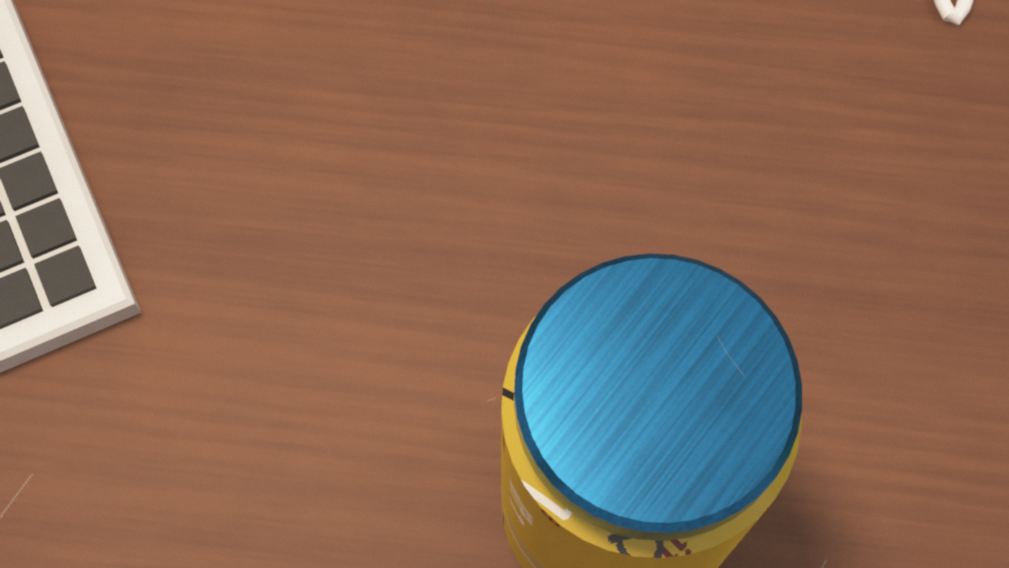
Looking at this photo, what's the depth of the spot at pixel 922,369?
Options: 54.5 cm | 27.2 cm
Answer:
54.5 cm
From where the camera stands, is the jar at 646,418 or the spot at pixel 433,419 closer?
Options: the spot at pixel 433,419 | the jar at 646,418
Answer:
the jar at 646,418
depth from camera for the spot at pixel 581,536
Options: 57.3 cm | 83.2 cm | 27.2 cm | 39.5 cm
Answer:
39.5 cm
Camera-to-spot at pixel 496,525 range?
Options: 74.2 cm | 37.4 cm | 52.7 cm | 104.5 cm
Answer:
52.7 cm
